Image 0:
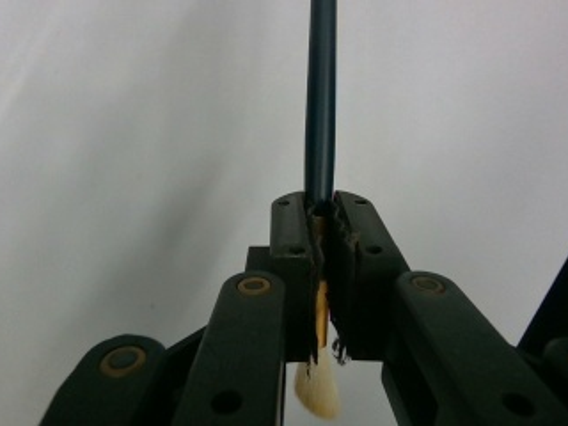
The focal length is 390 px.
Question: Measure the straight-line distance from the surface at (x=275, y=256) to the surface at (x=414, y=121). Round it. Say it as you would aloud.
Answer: Fifteen centimetres

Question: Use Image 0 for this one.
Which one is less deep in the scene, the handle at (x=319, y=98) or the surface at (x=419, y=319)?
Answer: The surface at (x=419, y=319)

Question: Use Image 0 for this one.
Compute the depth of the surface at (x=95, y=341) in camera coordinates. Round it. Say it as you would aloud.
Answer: Eighteen centimetres

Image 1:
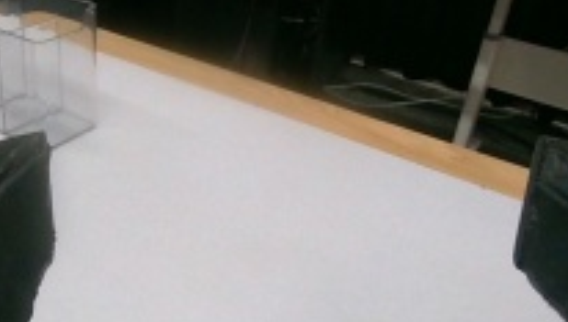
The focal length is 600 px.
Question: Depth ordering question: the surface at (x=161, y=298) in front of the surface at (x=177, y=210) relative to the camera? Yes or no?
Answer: Yes

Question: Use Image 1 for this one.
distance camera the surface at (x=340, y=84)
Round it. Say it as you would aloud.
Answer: Two hundred twenty-five centimetres

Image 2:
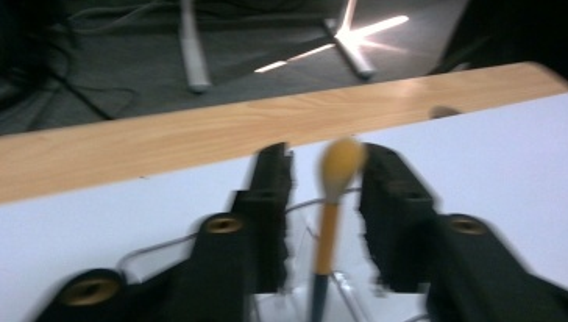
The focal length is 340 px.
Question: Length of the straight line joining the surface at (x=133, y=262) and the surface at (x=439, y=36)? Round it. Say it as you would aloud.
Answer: Two hundred six centimetres

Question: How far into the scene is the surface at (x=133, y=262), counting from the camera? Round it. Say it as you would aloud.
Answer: Twenty-three centimetres

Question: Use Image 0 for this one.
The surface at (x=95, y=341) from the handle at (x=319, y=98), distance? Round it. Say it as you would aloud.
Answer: Sixteen centimetres

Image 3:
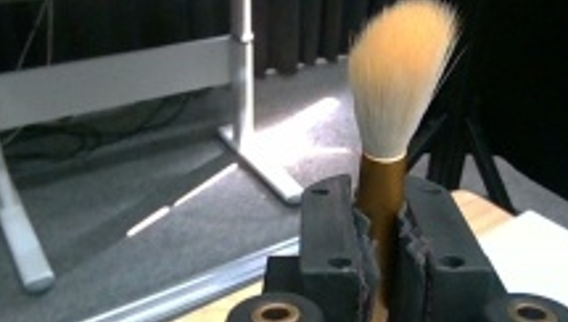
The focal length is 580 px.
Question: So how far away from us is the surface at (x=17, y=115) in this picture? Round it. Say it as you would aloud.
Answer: One hundred sixty-one centimetres

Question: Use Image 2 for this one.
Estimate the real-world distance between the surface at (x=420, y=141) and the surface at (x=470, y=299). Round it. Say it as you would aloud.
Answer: Thirty-one centimetres

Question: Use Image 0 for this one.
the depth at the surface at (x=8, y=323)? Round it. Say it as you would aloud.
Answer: Eighteen centimetres

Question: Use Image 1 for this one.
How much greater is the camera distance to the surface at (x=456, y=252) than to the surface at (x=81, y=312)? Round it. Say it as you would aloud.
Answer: Nine centimetres

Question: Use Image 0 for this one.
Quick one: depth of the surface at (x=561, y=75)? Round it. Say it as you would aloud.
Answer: Twenty centimetres

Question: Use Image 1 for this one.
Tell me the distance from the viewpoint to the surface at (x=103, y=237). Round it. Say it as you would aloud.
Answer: Thirty-five centimetres

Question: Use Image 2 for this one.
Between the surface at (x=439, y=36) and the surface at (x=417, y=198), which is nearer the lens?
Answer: The surface at (x=417, y=198)

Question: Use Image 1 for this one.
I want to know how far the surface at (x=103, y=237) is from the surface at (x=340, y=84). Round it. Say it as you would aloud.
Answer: One hundred ninety-five centimetres

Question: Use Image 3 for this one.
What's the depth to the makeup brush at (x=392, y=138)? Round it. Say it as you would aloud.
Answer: Nine centimetres

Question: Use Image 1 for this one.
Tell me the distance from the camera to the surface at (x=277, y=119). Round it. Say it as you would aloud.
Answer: Fifty-three centimetres

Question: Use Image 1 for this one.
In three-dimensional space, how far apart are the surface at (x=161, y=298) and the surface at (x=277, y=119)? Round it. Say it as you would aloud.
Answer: Twenty-four centimetres

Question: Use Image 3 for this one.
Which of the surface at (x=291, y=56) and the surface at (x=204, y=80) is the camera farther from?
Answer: The surface at (x=291, y=56)

